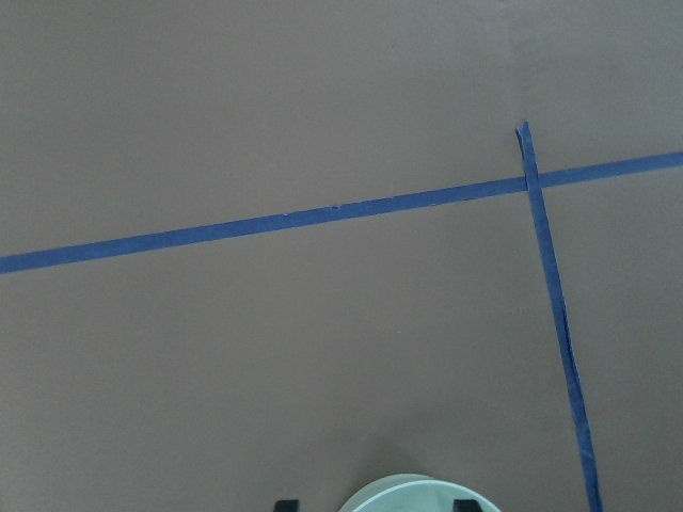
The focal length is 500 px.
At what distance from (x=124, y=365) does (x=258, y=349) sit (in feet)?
0.26

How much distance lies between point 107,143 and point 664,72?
1.245ft

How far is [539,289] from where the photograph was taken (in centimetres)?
32.6

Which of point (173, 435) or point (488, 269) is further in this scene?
point (488, 269)

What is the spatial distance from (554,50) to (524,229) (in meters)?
0.13

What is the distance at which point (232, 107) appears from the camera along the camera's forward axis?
30.9 cm

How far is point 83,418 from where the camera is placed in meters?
0.28

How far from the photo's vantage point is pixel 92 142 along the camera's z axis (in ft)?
0.97

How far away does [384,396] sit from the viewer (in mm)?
307

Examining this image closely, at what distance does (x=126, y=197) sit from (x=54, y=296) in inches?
2.75

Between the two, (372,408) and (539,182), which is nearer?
(372,408)

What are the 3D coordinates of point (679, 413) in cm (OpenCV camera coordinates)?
(22.7, 10.4, 33.2)

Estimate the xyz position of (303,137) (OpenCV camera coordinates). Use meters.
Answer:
(-0.024, -0.077, 0.314)

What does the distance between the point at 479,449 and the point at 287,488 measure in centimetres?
12.1

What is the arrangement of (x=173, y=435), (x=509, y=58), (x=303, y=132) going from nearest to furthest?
(x=173, y=435) → (x=303, y=132) → (x=509, y=58)

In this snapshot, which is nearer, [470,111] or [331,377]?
[331,377]

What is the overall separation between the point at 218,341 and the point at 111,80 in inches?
6.75

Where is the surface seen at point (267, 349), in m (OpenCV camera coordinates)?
(-0.045, 0.055, 0.301)

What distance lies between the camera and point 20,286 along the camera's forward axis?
0.28 m

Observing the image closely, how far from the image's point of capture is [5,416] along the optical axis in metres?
0.28

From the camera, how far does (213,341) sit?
0.30 m

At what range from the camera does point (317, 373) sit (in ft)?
0.99

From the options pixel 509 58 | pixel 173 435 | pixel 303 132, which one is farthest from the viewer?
pixel 509 58
